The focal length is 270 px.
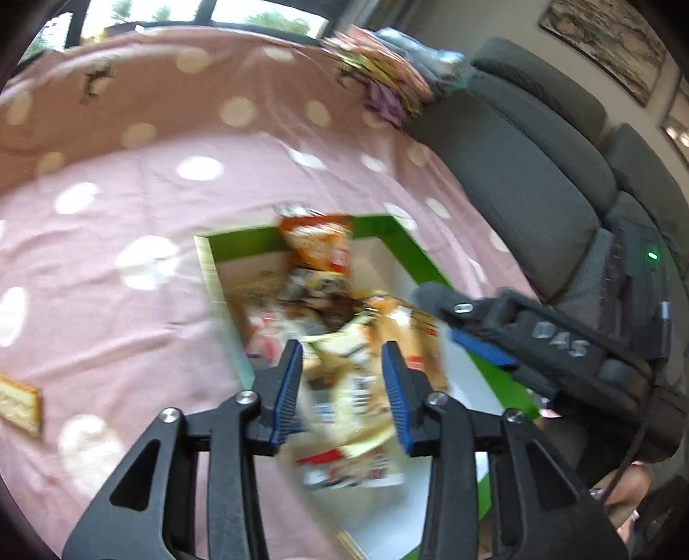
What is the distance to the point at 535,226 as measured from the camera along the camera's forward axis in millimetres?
564

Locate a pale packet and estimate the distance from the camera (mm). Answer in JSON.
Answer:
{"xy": [345, 379], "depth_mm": 161}

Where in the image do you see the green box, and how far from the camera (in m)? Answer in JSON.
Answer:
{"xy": [414, 254], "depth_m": 0.276}

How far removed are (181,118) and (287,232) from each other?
16.24 inches

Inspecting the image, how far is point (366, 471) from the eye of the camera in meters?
0.146

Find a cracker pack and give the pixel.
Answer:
(20, 403)

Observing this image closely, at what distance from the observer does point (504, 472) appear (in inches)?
1.92

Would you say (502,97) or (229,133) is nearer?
(229,133)

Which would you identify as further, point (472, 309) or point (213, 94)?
point (213, 94)

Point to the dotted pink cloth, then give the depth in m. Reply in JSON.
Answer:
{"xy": [142, 194], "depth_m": 0.257}

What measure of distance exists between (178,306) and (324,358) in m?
0.144

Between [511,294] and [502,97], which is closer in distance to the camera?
[511,294]

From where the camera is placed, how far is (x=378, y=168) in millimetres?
567

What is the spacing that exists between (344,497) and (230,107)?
613 millimetres

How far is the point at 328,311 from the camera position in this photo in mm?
233

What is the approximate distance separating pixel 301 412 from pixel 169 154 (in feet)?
1.397

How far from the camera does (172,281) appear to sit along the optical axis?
0.214 metres

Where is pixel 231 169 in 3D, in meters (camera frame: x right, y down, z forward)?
(-0.174, -0.170, 0.349)

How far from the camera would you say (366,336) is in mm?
182

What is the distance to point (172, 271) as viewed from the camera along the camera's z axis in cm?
22.0

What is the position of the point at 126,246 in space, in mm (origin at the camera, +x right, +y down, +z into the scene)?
(-236, -38, 209)
